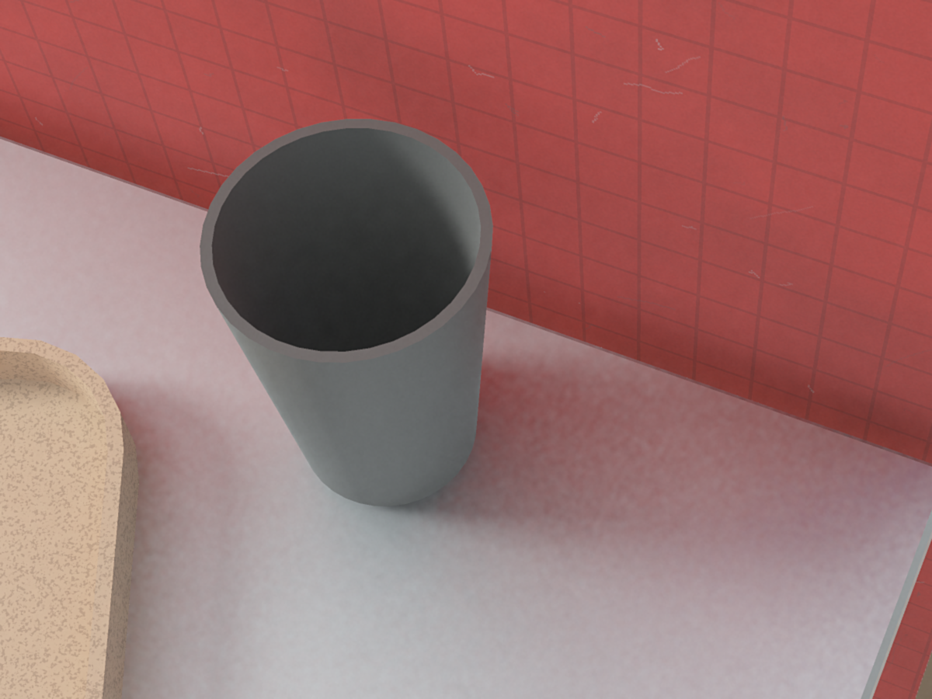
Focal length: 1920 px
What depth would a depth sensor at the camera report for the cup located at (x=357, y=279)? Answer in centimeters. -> ~53.6 cm.
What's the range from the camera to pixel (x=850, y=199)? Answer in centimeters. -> ~48.1 cm.
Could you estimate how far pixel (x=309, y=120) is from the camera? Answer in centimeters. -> ~56.3 cm.
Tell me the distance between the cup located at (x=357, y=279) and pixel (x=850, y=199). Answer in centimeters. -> ~14.0 cm.
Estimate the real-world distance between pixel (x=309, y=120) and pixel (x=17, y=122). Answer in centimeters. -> ~13.4 cm.
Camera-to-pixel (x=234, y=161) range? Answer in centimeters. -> ~60.4 cm.
